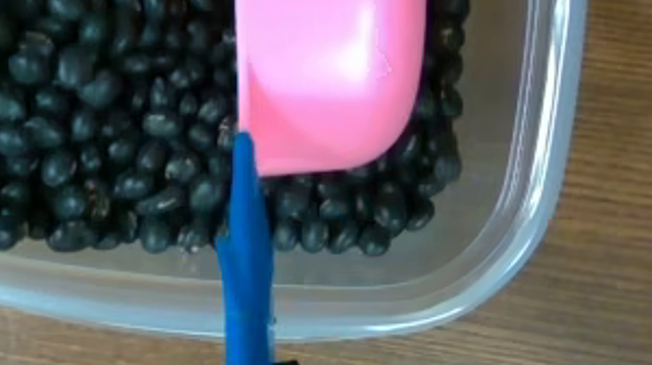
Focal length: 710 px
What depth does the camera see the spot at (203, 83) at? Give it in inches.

about 7.2 in

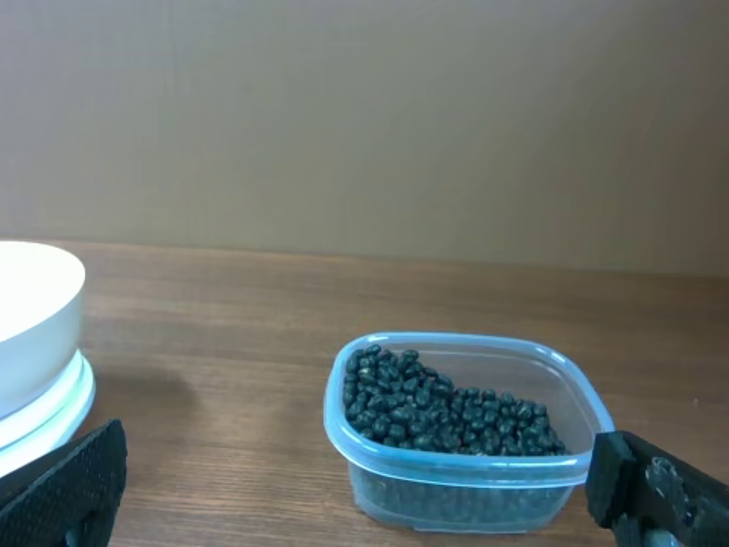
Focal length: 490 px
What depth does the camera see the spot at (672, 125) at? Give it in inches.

about 22.2 in

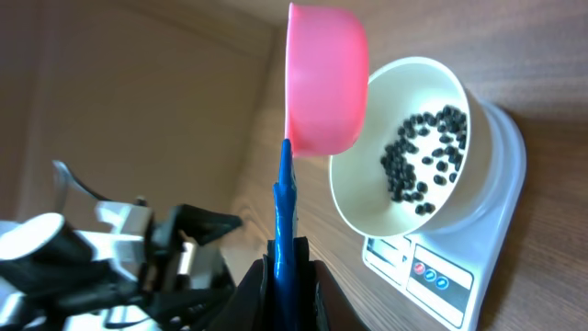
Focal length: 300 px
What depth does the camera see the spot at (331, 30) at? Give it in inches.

about 4.9 in

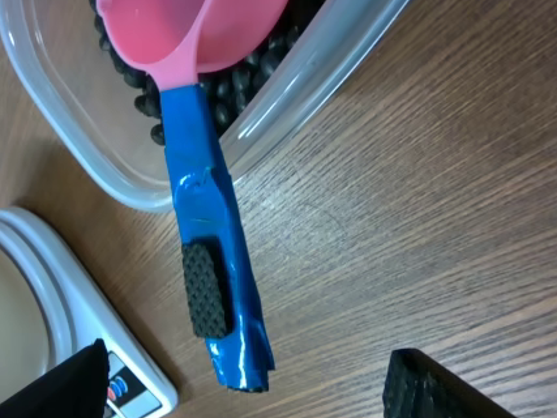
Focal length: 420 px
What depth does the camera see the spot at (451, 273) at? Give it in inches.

about 6.7 in

